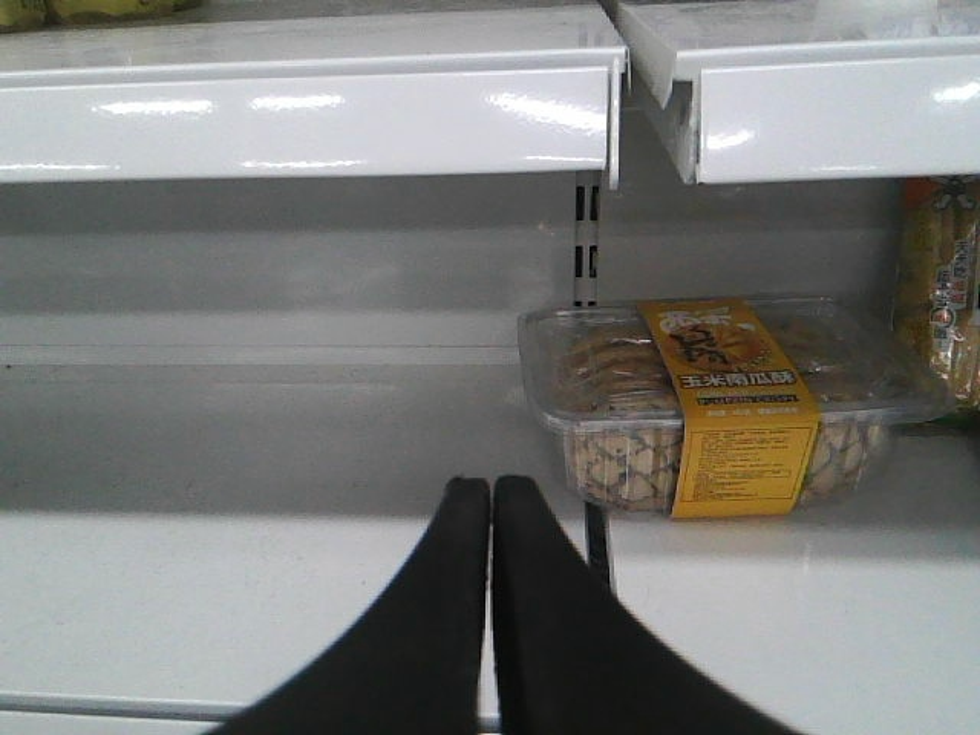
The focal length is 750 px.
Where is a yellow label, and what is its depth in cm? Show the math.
Pixel: (720, 405)
Opposite edges: (684, 413), (811, 394)
Size in pixels = sqrt((811 - 684)^2 + (413 - 394)^2) = 128 px
Physical size: about 7.1 cm
Depth = focal length * physical size / size in pixels = 750 * 7.1 / 128 = 41.6 cm
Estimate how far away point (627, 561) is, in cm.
43.3
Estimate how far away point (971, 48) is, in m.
0.185
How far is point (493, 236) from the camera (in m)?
0.600
